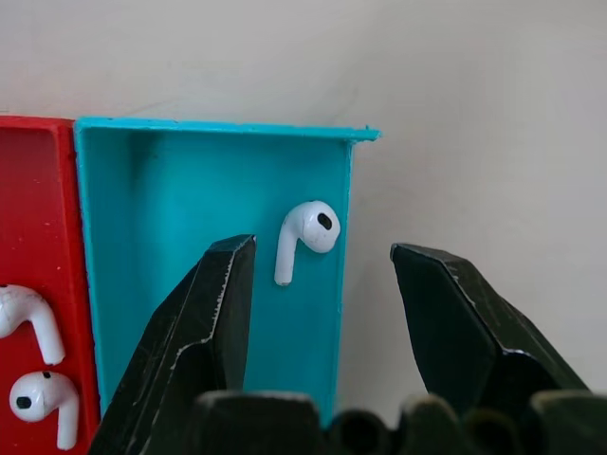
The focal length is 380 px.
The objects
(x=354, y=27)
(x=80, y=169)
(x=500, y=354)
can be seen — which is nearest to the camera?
(x=500, y=354)

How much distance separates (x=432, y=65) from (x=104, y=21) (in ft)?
0.332

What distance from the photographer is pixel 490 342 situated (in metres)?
0.062

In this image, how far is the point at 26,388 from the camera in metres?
0.109

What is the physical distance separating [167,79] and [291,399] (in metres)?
0.099

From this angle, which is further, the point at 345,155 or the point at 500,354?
the point at 345,155

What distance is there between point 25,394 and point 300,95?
0.122 m

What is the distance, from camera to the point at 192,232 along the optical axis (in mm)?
119

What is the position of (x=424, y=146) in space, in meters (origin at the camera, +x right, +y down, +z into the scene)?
(0.042, -0.027, 0.126)

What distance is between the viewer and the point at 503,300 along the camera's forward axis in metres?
0.069

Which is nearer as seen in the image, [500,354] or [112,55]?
[500,354]

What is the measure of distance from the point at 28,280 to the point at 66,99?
55mm

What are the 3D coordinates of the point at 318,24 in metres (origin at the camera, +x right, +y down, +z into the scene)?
(0.006, -0.063, 0.115)

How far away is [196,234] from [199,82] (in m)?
0.047

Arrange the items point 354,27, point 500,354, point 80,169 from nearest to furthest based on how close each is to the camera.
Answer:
point 500,354 → point 80,169 → point 354,27

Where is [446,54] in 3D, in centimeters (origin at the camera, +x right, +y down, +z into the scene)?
(4.8, -5.7, 12.3)

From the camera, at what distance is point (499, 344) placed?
2.39 inches

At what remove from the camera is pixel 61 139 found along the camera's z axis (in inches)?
3.68

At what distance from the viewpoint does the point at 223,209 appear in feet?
0.388

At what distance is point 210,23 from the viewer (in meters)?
0.111

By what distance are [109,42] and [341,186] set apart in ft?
0.267

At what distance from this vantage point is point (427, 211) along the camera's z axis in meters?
0.128

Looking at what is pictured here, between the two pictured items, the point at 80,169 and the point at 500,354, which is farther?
the point at 80,169
